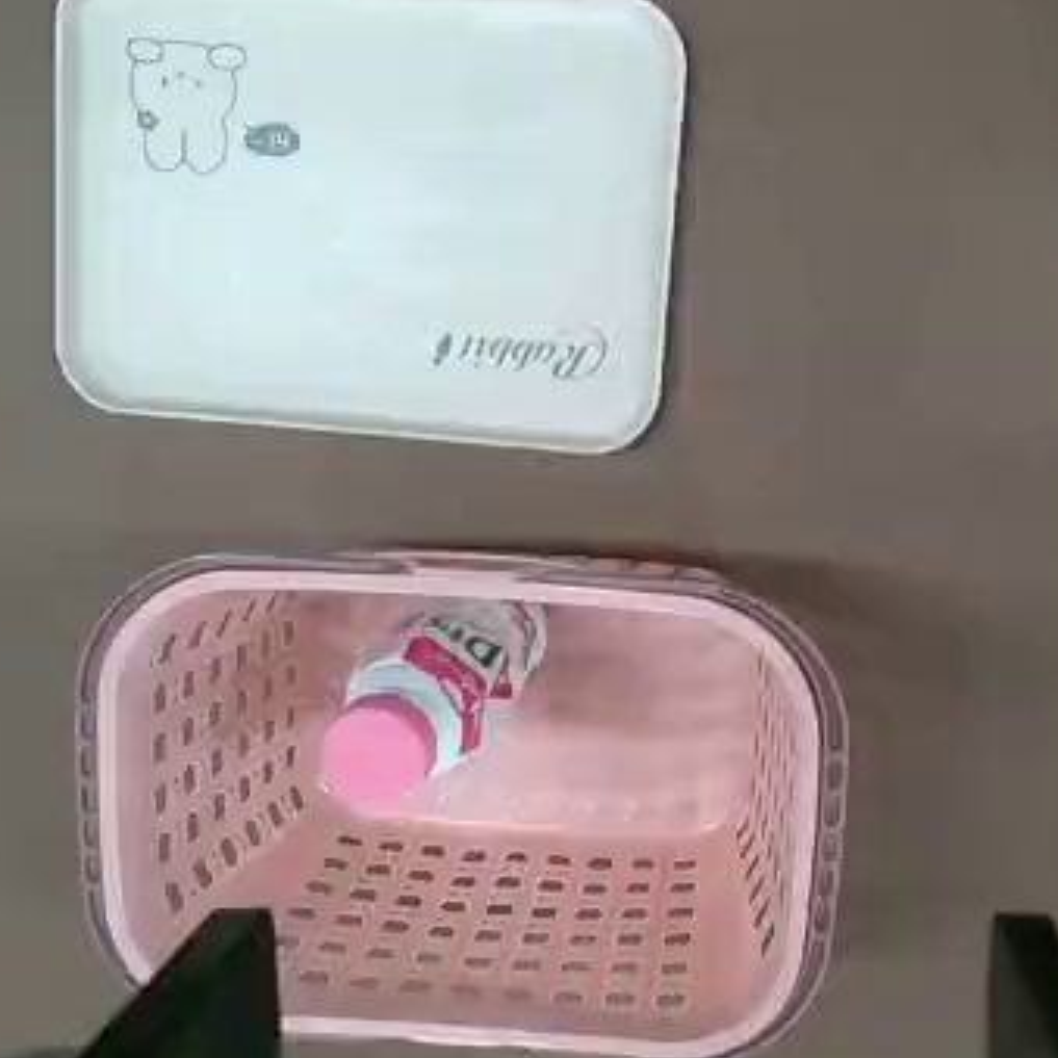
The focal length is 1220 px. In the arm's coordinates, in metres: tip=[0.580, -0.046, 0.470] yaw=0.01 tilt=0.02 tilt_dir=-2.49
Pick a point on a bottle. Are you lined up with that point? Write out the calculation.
Bottle: at (426, 694)
Where the gripper would land: (718, 510)
Offset right in the picture ≈ -0.107 m
Offset up in the picture ≈ -0.050 m
Picture right, in the arm's axes = (cos(yaw), sin(yaw)) = (cos(0.01), sin(0.01)) = (1.000, 0.010)
Picture up, in the arm's axes = (-sin(yaw), cos(yaw)) = (-0.010, 1.000)
Move = offset right × picture right + offset up × picture up = -0.107 × (1.000, 0.010) + (-0.050) × (-0.010, 1.000) = (-0.106, -0.051) m
New position = tip + move = (0.580, -0.046) + (-0.106, -0.051) = (0.474, -0.097) m
Length of the move = √((-0.106)² + (-0.051)²) = 0.118 m
Lined up (within 0.02 m)? 0.118 ≥ 0.02, so no
